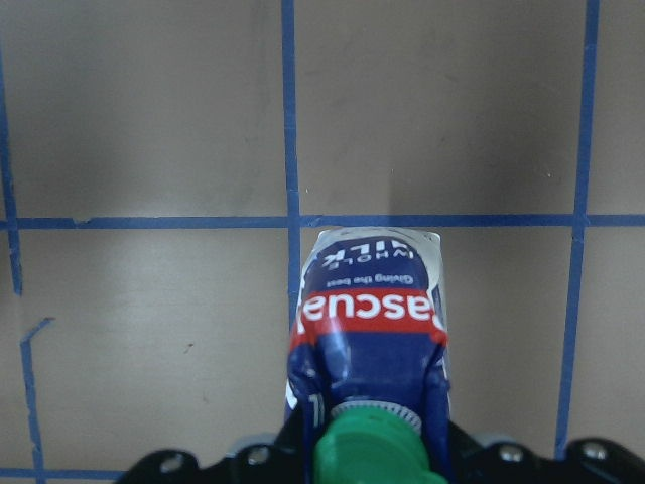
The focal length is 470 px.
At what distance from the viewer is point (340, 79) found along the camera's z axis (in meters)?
0.38

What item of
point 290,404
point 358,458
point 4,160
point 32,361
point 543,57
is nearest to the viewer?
point 358,458

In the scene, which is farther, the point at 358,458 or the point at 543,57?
the point at 543,57

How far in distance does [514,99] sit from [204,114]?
25.2 centimetres

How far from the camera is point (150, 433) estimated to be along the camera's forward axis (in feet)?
1.41

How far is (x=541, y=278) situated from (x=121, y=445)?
16.08 inches

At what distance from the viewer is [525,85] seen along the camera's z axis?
14.64 inches

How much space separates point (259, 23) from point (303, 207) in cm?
15.0

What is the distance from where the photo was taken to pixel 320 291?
14.7 cm

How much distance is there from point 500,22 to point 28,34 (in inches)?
14.95

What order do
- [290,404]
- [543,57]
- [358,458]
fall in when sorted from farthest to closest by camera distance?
[543,57], [290,404], [358,458]

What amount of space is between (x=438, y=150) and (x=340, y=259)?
0.25 meters

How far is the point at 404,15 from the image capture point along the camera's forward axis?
0.37 m

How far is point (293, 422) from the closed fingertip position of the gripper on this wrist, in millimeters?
38

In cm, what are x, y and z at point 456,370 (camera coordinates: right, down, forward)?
(11.3, 11.6, 41.1)

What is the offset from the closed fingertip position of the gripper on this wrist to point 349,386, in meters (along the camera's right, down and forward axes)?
(-0.005, -0.020, -0.033)

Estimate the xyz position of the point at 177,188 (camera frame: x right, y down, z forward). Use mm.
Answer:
(-127, -43, 394)

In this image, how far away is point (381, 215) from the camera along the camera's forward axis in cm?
39.2

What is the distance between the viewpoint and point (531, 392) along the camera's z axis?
413 mm

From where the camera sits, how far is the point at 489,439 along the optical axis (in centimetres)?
42.1

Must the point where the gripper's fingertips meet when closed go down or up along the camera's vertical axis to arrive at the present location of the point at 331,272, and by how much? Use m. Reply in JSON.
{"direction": "up", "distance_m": 0.049}

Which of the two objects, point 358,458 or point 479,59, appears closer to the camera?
point 358,458

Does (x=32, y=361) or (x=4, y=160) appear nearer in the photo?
(x=4, y=160)

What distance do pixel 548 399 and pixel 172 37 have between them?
44.5 cm

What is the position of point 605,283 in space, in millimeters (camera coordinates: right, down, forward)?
(235, 38, 395)

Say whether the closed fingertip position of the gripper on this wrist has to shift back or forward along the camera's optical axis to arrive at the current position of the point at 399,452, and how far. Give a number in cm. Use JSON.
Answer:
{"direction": "back", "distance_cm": 4.5}

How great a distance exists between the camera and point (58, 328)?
1.367ft
